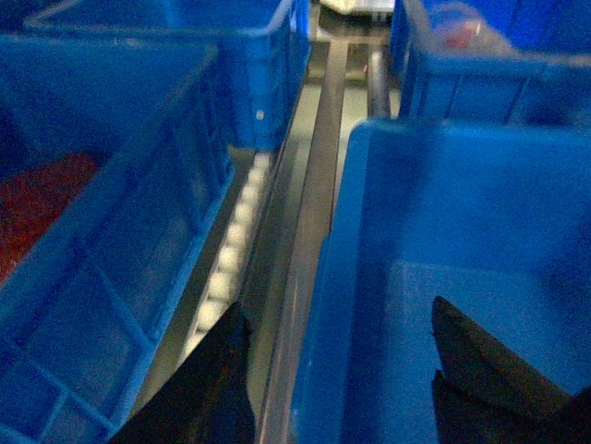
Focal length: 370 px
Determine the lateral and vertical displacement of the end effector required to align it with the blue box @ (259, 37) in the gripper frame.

Left 5.7 cm, up 4.3 cm

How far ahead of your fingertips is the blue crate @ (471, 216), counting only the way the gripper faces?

21.6 cm

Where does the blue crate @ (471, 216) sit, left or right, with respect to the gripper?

Right

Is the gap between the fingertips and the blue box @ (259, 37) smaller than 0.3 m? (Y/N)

N

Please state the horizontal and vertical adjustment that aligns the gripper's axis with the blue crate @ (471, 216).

Right 14.2 cm, down 8.9 cm

